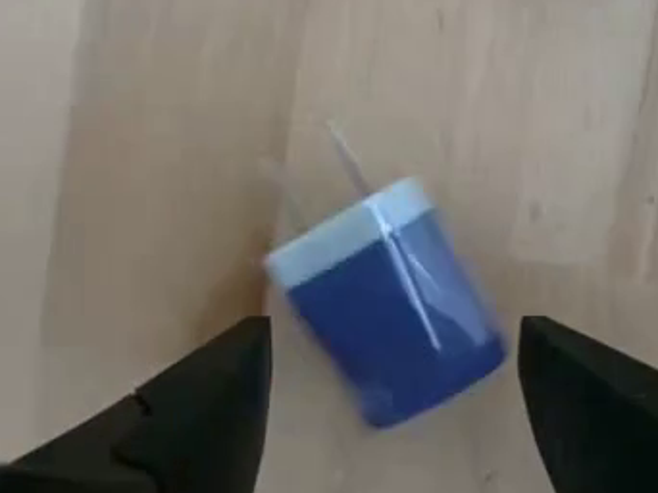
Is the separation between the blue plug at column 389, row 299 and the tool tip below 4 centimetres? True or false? true
